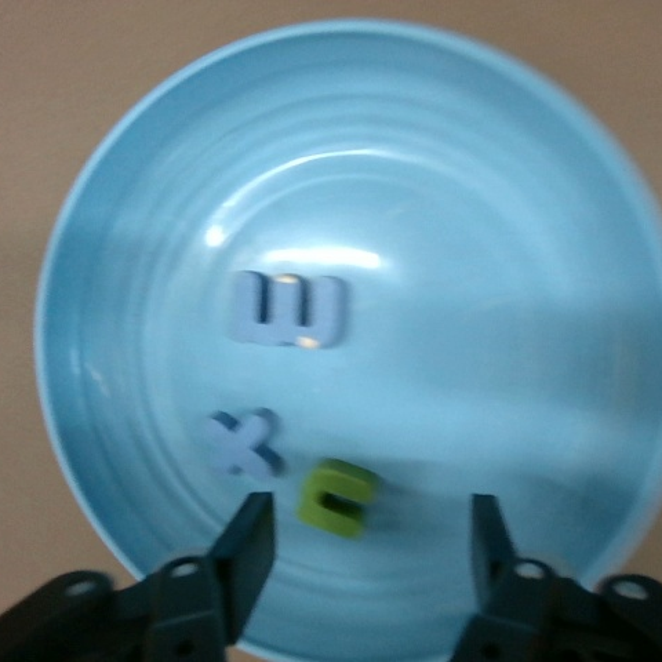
Q1. How should I move — left/right, up/down — so the gripper aims at the blue plate at pixel <621, 276>? A rough figure will do.
A1. 7 centimeters right, 8 centimeters up

Q2. Let me know the depth of the blue plate at pixel <621, 276>. A rough figure will do.
A2. 16 centimeters

